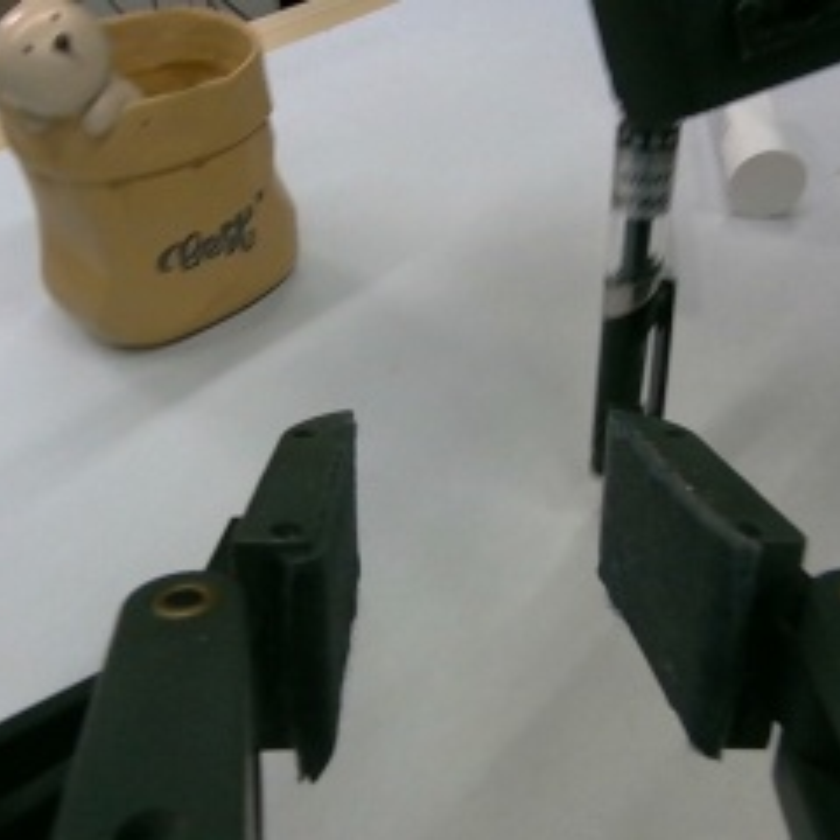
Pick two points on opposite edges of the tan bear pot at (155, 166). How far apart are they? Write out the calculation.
True size ≈ 7.2 cm
Edge pixels: (33, 197), (270, 102)
Apparent size = √((270 − 33)² + (197 − 102)²) = 255 px
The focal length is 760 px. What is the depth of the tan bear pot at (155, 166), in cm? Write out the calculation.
Depth = focal length × true size ÷ apparent size = 760 × 7.2 ÷ 255 = 21.5 cm
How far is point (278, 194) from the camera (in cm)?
24.5
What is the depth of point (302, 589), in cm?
6.9
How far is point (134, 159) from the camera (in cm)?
20.1
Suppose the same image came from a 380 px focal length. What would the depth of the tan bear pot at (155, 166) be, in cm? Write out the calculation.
Depth = focal length × true size ÷ apparent size = 380 × 7.2 ÷ 255 = 10.7 cm
